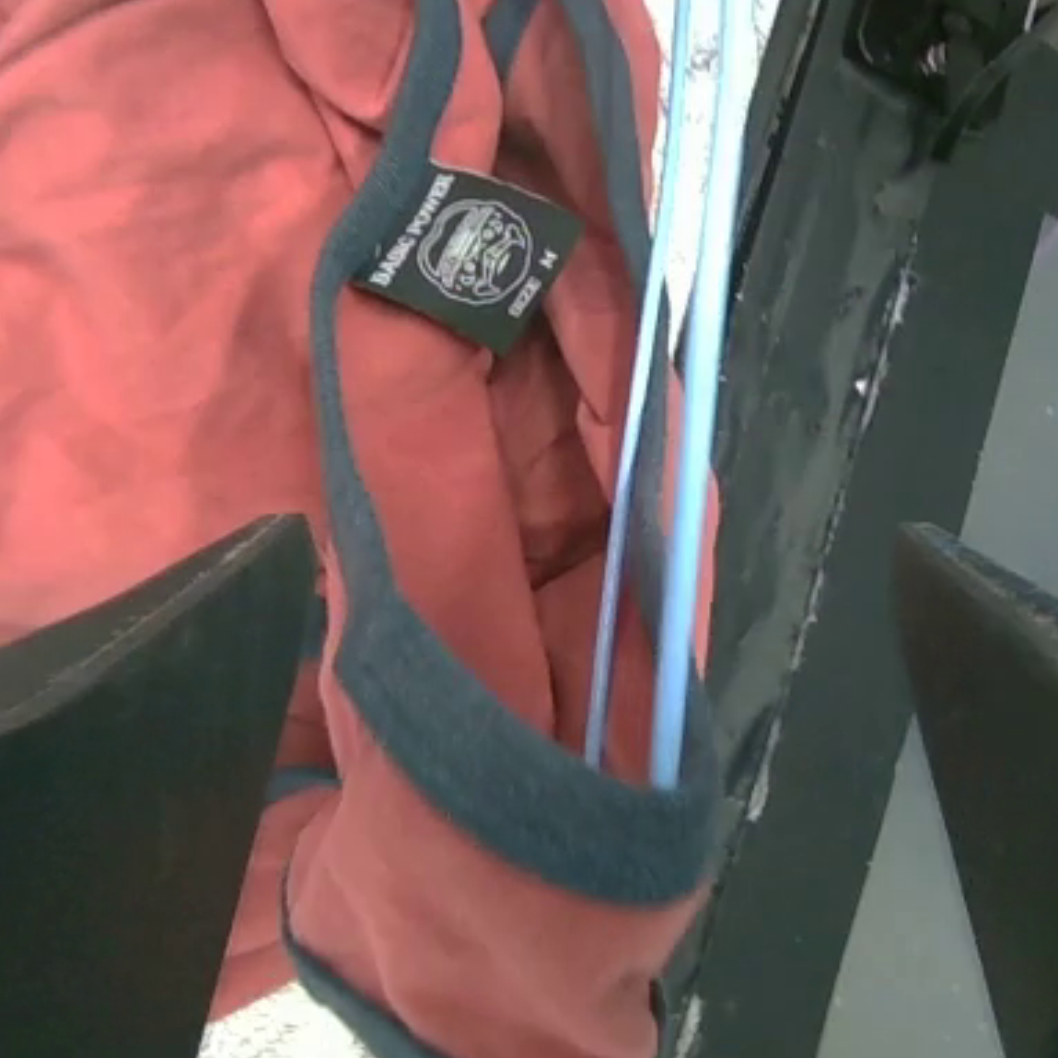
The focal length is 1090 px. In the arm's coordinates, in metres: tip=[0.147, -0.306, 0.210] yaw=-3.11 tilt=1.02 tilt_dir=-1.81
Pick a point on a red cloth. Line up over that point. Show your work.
Red cloth: pixel (73, 374)
Going straight down, the gripper lands at: (409, 526)
Gap right in the picture ≈ -0.074 m
Gap up in the picture ≈ 0.034 m
Picture right, in the arm's axes = (cos(yaw), sin(yaw)) = (cos(-3.11), sin(-3.11)) = (-1.000, -0.032)
Picture up, in the arm's axes = (-sin(yaw), cos(yaw)) = (0.032, -1.000)
Move = gap right × picture right + gap up × picture up = -0.074 × (-1.000, -0.032) + 0.034 × (0.032, -1.000) = (0.075, -0.032) m
Goal = tip + move = (0.147, -0.306) + (0.075, -0.032) = (0.222, -0.338) m
Distance to move = √(0.075² + (-0.032)²) = 0.082 m
Lined up to begin with (within 0.02 m)? 0.082 ≥ 0.02, so no
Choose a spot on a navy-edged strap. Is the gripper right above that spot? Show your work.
Navy-edged strap: pixel (620, 843)
Going straight down, the gripper lands at: (409, 526)
Gap right in the picture ≈ -0.001 m
Gap up in the picture ≈ -0.037 m
Picture right, in the arm's axes = (cos(yaw), sin(yaw)) = (cos(-3.11), sin(-3.11)) = (-1.000, -0.032)
Picture up, in the arm's axes = (-sin(yaw), cos(yaw)) = (0.032, -1.000)
Move = gap right × picture right + gap up × picture up = -0.001 × (-1.000, -0.032) + (-0.037) × (0.032, -1.000) = (0.000, 0.037) m
Goal = tip + move = (0.147, -0.306) + (0.000, 0.037) = (0.147, -0.269) m
Distance to move = √(0.000² + 0.037²) = 0.037 m
Lined up (within 0.02 m)? 0.037 ≥ 0.02, so no
